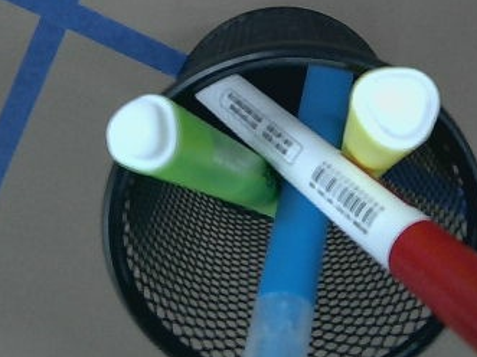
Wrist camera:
width of the light green marker located at (154,136) more than 0.03 m?
no
To get to the light green marker located at (154,136), must the yellow marker located at (395,102) move right or left in the picture?
left
Is the yellow marker located at (395,102) skinnier than 0.028 m?
yes
